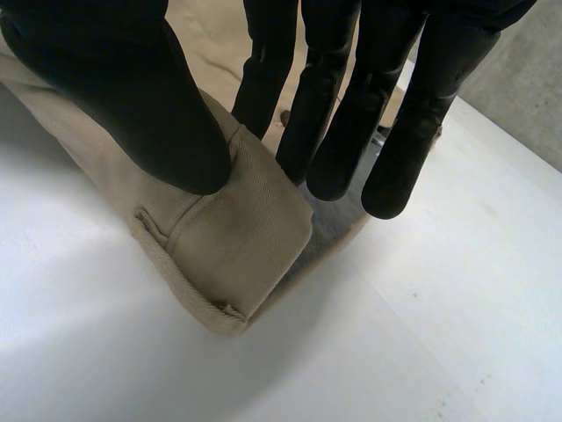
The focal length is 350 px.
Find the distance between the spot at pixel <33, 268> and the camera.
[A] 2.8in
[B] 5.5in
B
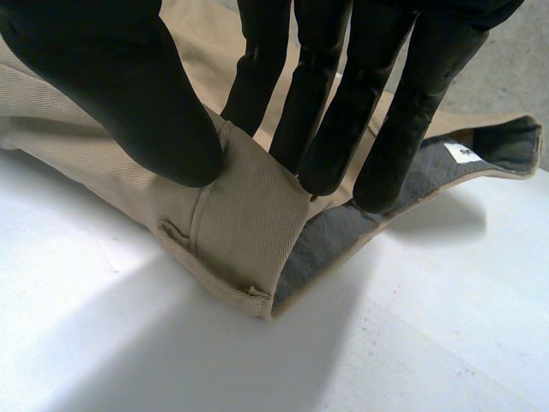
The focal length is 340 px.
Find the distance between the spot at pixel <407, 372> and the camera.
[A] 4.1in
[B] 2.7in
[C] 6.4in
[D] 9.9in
C
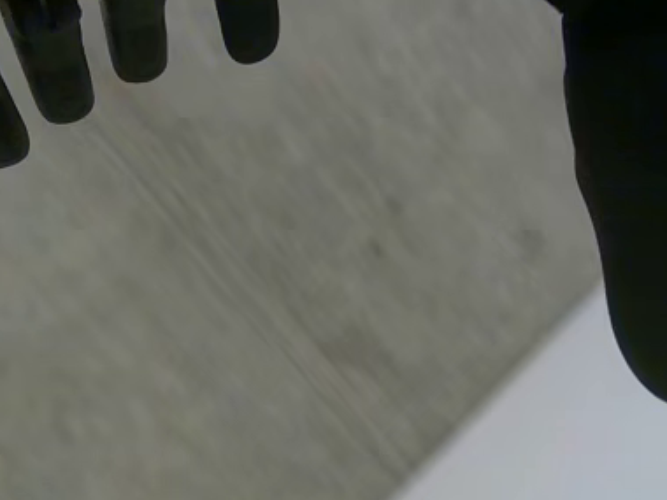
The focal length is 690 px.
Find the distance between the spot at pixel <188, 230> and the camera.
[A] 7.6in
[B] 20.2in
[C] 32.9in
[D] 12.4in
B
